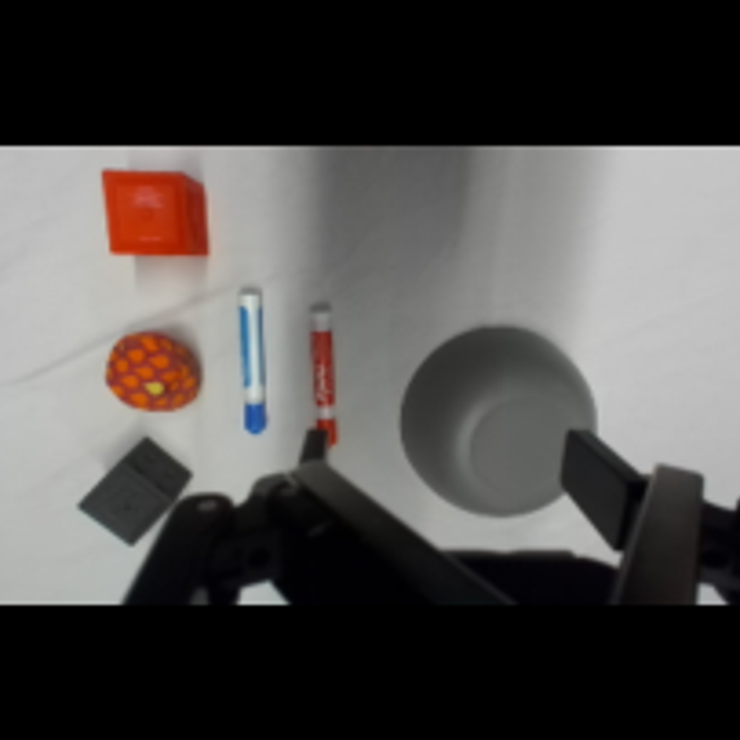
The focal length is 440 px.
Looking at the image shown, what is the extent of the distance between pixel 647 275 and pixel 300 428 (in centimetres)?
33.9

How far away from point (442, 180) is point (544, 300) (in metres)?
0.137

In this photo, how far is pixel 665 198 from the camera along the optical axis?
0.387 metres

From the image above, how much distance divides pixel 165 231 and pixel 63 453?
23.5 cm

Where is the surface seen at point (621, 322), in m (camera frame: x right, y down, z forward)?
(0.227, -0.043, 0.407)

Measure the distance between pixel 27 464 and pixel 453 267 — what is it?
421 millimetres

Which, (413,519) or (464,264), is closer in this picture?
(464,264)

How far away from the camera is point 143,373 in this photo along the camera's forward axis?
33.5 centimetres

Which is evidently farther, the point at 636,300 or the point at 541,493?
the point at 636,300

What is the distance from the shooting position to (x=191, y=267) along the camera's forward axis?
1.203 ft

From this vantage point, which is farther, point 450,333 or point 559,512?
point 559,512

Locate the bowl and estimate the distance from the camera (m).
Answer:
(497, 421), 0.352 m

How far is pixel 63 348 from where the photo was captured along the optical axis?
372 millimetres

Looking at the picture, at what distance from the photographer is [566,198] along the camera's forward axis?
1.248 feet

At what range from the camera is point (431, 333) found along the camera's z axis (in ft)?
1.295

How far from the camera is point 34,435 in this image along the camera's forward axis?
0.385 m

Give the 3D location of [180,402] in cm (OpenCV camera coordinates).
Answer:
(-15.6, 2.7, 35.7)

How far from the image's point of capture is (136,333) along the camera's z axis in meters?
0.374
